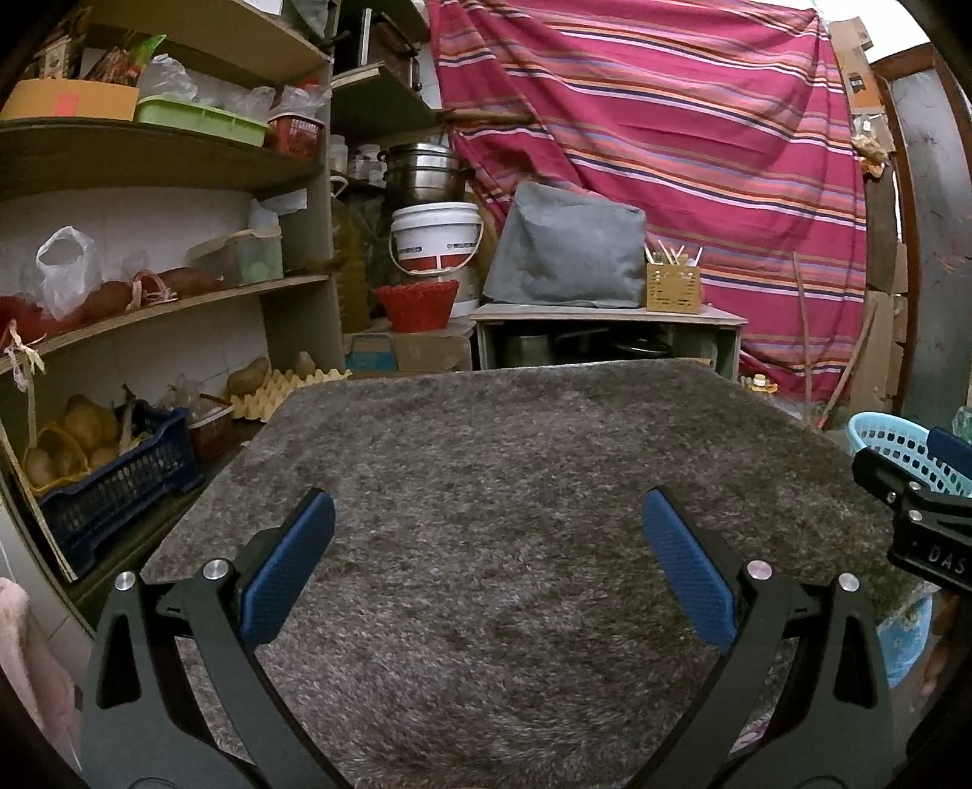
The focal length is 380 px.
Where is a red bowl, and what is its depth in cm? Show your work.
Location: (417, 308)
Edge pixels: (386, 310), (453, 304)
Span in the image = sqrt((453 - 386)**2 + (310 - 304)**2) = 67 px
Actual span ~ 18.2 cm
Distance from the camera = focal length * actual span / span in the image = 380 * 18.2 / 67 = 103.2 cm
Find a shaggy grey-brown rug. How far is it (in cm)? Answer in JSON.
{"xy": [487, 626], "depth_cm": 18.8}
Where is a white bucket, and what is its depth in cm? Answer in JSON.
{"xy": [437, 237], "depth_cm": 109.5}
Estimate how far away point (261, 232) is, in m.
0.642
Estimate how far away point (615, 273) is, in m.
0.970
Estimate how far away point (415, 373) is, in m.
0.932
